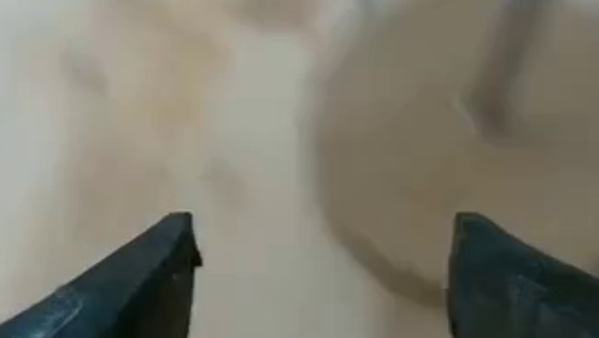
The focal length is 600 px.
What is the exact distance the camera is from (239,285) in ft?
0.81

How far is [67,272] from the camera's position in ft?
0.84

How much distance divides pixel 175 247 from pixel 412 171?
184 millimetres

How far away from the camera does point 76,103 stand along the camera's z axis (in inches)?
11.44

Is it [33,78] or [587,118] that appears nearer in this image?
[587,118]

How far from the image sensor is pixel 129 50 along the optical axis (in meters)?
0.30

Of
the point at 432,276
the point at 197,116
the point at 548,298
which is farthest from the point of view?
the point at 197,116

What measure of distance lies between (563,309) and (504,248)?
0.02 metres

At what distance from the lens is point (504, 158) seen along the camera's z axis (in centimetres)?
25.9

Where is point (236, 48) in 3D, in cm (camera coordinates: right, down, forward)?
(-3.2, -6.0, 29.5)

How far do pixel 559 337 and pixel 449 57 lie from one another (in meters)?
0.23

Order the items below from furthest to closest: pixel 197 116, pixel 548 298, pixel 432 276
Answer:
1. pixel 197 116
2. pixel 432 276
3. pixel 548 298

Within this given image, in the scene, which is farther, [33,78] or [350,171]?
[33,78]

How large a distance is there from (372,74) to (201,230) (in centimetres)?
10.7

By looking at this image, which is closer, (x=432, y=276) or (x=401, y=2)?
(x=432, y=276)

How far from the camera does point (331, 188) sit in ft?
0.85

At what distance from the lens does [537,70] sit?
27.4 centimetres

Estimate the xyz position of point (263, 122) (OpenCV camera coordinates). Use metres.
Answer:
(-0.017, -0.022, 0.277)

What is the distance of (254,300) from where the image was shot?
24.4 centimetres

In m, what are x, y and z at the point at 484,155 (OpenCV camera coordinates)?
(0.079, -0.006, 0.260)

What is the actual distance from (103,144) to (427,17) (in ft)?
0.55

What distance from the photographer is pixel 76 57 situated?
0.30m

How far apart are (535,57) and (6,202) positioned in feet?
0.84
